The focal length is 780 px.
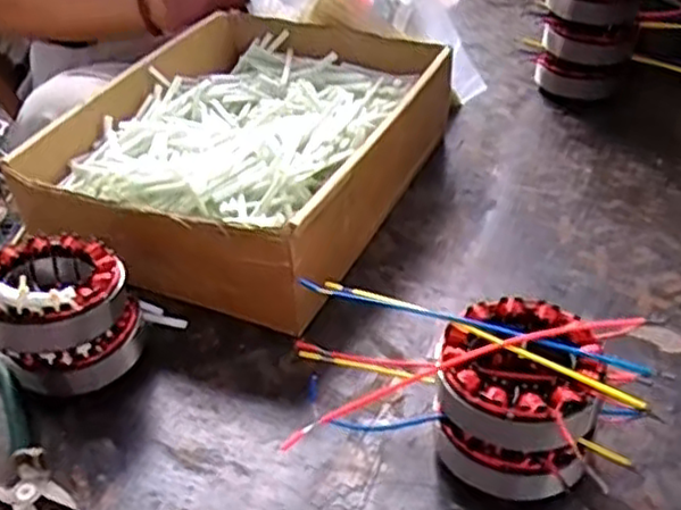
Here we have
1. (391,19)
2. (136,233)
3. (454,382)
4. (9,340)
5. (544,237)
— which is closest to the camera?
(454,382)

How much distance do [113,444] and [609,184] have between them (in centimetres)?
45.1

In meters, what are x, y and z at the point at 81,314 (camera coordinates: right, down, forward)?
(-0.150, 0.034, 0.449)

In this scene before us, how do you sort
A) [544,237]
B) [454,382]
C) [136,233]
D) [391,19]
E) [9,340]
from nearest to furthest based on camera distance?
[454,382], [9,340], [136,233], [544,237], [391,19]

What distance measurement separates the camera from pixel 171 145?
59.0 cm

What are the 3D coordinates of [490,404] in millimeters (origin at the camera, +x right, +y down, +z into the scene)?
(73, 74, 383)

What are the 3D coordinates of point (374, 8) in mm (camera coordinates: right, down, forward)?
(32, -232, 739)

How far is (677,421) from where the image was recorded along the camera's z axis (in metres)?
0.462

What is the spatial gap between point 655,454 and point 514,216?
0.793 ft

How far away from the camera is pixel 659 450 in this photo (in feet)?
1.464

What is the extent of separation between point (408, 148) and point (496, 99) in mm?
199

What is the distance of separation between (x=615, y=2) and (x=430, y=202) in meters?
0.266

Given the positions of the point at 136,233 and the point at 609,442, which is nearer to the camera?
the point at 609,442

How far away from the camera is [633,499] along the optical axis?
427mm

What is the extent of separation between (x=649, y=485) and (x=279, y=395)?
0.722 ft

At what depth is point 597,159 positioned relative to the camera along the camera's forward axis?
69.9 centimetres

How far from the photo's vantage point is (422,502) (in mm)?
429

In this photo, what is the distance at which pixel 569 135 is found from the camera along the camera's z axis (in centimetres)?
73.4

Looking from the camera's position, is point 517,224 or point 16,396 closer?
point 16,396

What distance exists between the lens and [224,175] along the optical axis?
0.546m

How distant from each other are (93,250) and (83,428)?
111 mm

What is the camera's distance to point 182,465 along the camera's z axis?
0.451m
